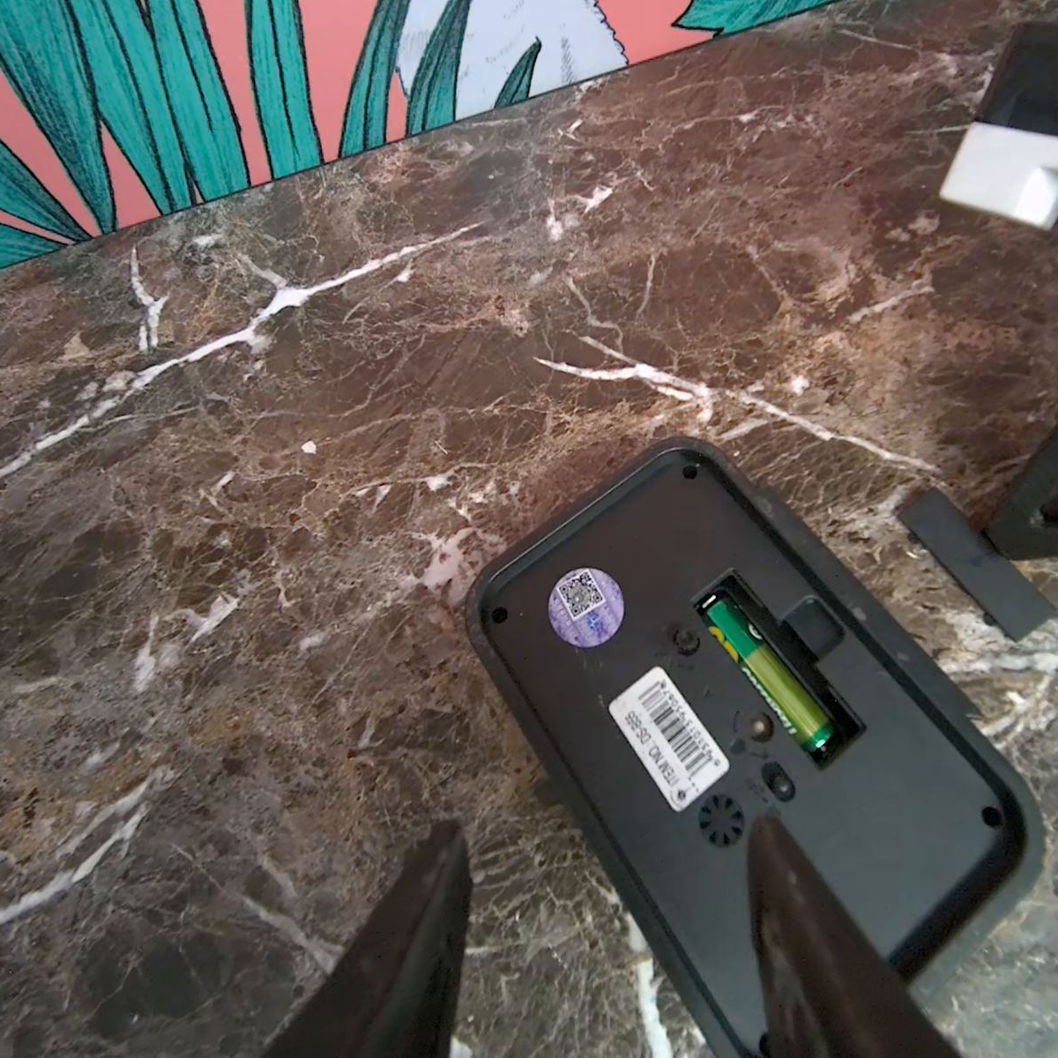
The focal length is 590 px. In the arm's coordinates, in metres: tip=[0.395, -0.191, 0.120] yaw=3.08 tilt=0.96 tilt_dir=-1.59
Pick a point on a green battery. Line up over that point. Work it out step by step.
Green battery: at (807, 721)
Spot straight below the gripper: (617, 849)
Gap right in the image ≈ 0.055 m
Gap up in the image ≈ 0.029 m
Image right, in the arm's axes = (cos(yaw), sin(yaw)) = (cos(3.08), sin(3.08)) = (-0.998, 0.062)
Image up, in the arm's axes = (-sin(yaw), cos(yaw)) = (-0.062, -0.998)
Move = gap right × image right + gap up × image up = 0.055 × (-0.998, 0.062) + 0.029 × (-0.062, -0.998) = (-0.057, -0.026) m
Target = tip + move = (0.395, -0.191) + (-0.057, -0.026) = (0.338, -0.217) m
Length of the move = √((-0.057)² + (-0.026)²) = 0.063 m
Already lined up (within 0.02 m)? 0.063 ≥ 0.02, so no
